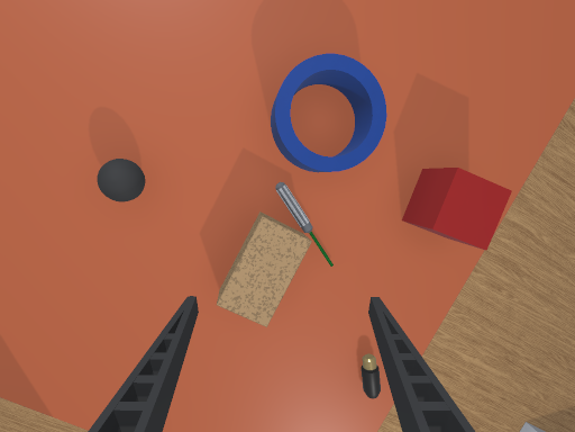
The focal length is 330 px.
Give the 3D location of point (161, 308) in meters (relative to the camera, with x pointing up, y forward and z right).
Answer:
(-0.097, 0.345, -0.132)

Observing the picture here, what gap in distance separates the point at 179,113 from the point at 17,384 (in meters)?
0.319

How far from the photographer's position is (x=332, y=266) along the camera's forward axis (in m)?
0.365

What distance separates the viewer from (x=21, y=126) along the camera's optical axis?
308mm

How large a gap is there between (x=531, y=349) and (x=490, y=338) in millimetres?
229

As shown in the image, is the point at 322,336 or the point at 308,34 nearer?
the point at 308,34

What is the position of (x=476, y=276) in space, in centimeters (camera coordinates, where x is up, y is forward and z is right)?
(-26.4, 145.4, 83.2)

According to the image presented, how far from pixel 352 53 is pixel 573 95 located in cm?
26.6

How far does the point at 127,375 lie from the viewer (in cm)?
34.9

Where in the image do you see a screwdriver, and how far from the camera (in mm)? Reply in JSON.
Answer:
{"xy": [299, 214], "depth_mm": 341}

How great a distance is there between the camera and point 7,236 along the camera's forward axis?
31.7 cm

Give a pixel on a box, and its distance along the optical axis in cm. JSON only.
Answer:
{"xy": [263, 270], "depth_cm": 31.1}

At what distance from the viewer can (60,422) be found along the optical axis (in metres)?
1.286

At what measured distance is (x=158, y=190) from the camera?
33.1 centimetres

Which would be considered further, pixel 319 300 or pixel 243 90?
pixel 319 300

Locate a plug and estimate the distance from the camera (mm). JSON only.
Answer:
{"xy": [371, 376], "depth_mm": 366}

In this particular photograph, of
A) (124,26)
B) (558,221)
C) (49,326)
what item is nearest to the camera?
(124,26)

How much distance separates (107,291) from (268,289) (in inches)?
6.58

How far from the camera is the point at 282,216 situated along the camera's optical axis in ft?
1.151

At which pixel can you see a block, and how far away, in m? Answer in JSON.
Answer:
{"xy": [457, 206], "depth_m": 0.309}

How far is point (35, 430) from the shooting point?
1.277m

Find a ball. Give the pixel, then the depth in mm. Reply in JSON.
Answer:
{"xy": [120, 180], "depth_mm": 288}
